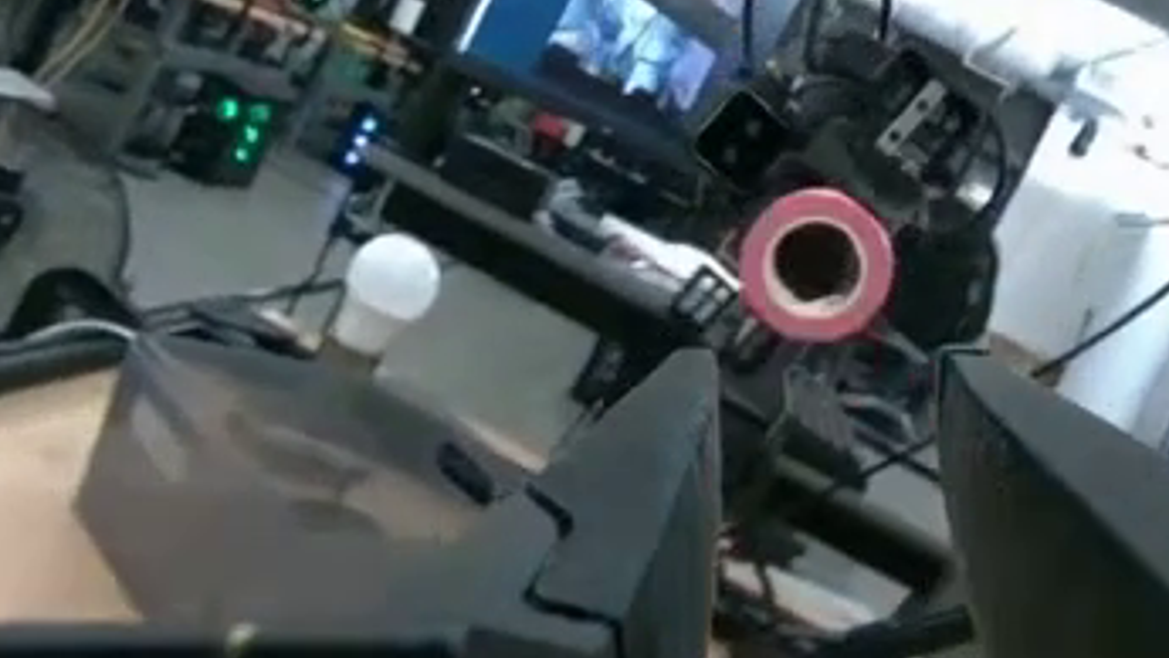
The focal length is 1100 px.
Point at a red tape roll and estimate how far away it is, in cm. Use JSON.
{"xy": [821, 320], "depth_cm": 45.9}
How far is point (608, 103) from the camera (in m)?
1.323
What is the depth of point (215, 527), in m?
0.459
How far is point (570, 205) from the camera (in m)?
1.259
